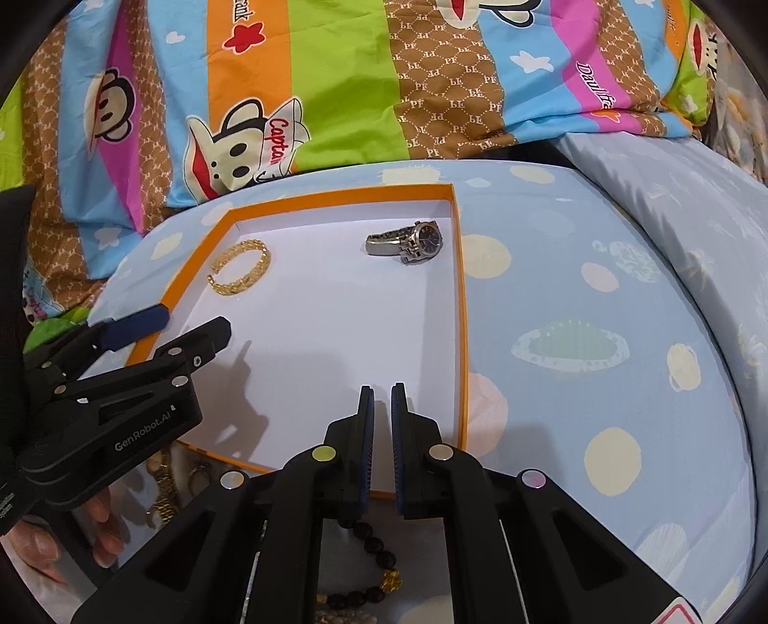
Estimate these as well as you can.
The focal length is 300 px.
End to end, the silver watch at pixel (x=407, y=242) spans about 5.2 centimeters.
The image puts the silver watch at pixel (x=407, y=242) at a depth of 19.1 centimeters.
